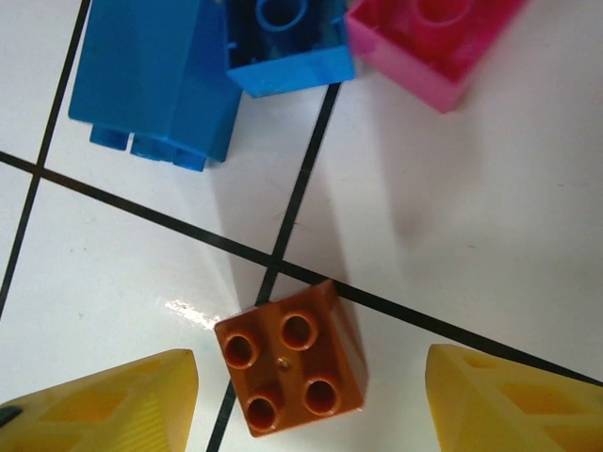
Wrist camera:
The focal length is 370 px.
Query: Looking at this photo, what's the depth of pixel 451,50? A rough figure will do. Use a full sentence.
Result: The depth of pixel 451,50 is 9 cm.
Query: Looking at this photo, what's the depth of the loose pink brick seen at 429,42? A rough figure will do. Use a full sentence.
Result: The depth of the loose pink brick seen at 429,42 is 9 cm.
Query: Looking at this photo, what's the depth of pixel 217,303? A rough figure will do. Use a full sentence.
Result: The depth of pixel 217,303 is 12 cm.
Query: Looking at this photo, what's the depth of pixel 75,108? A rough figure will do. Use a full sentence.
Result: The depth of pixel 75,108 is 10 cm.
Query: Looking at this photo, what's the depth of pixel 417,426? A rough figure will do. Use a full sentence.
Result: The depth of pixel 417,426 is 10 cm.
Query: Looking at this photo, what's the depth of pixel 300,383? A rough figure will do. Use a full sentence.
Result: The depth of pixel 300,383 is 9 cm.
